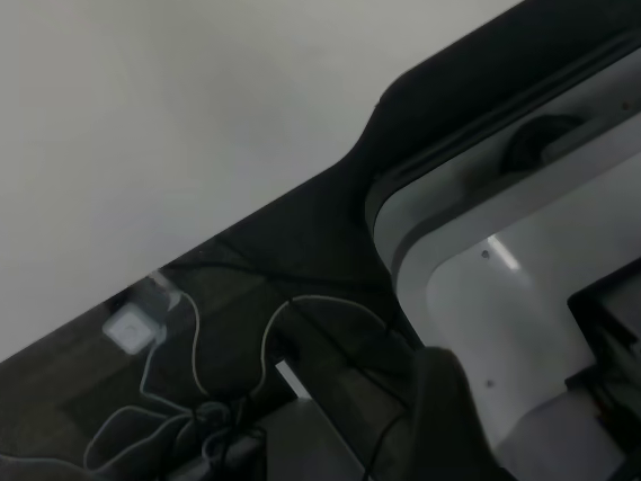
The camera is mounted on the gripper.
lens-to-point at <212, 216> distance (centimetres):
42.5
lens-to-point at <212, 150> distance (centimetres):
41.2
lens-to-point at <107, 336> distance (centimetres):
166.1
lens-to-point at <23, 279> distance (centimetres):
42.7
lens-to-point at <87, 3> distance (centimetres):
38.0
